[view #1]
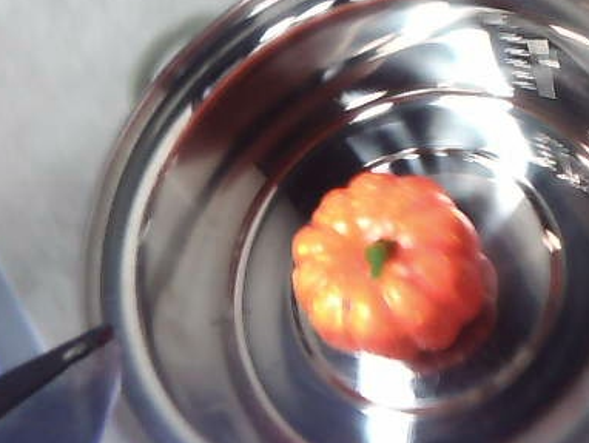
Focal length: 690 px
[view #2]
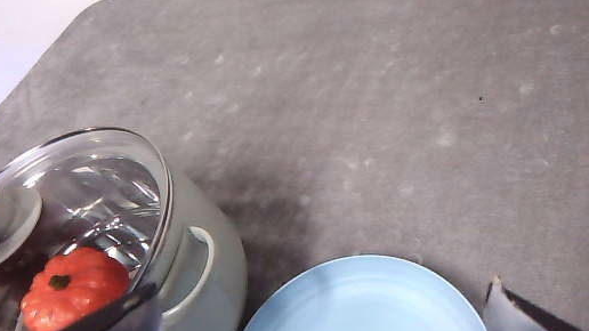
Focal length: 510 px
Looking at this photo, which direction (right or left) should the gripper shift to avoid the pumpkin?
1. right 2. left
1
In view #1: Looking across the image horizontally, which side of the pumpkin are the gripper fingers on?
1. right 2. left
2
